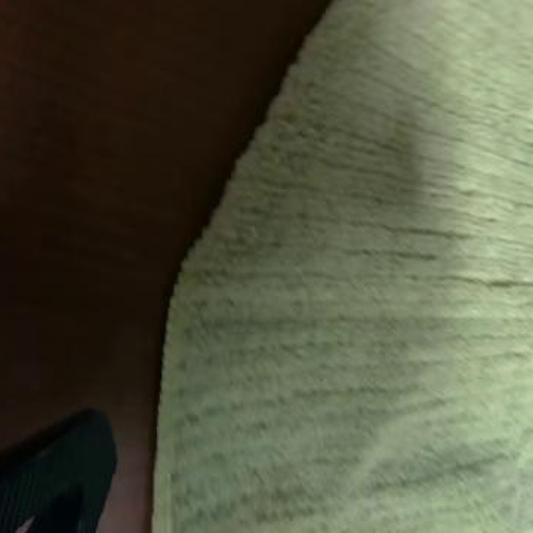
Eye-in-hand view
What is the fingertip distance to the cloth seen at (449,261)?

Estimated at 8.8cm.

